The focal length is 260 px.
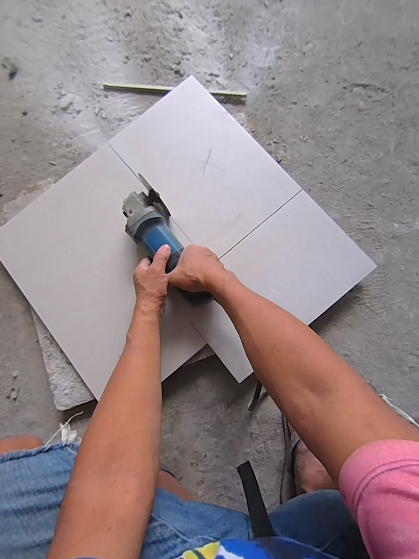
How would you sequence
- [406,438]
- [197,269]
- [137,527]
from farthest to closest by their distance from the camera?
[197,269], [137,527], [406,438]

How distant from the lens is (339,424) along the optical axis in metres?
0.210

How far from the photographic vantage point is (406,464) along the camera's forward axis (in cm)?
16.9

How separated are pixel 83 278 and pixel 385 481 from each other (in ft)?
1.833

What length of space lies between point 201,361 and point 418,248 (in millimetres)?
522

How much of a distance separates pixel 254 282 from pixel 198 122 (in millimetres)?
373

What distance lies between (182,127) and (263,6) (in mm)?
377

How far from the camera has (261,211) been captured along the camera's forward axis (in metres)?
0.540

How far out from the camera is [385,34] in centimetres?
59.8

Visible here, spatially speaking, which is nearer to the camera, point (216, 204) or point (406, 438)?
point (406, 438)

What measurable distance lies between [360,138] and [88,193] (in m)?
0.618

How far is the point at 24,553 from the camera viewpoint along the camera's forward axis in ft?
0.757

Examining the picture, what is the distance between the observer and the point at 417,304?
53.8 centimetres

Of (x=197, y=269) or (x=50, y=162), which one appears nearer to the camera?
(x=197, y=269)

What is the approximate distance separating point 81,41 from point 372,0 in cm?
70.6

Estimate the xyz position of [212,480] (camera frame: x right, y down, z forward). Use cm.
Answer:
(0.6, 41.2, 52.9)

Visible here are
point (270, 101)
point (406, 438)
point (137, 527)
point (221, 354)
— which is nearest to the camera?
point (406, 438)

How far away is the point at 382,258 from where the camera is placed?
0.551 meters

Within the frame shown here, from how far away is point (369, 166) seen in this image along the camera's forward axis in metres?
0.571

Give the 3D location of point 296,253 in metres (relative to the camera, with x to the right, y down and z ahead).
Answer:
(0.176, -0.053, 0.522)

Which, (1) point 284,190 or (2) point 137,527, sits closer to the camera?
(2) point 137,527

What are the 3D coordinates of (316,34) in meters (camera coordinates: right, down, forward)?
(0.250, -0.574, 0.607)

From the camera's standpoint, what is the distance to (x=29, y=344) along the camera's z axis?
0.583 metres
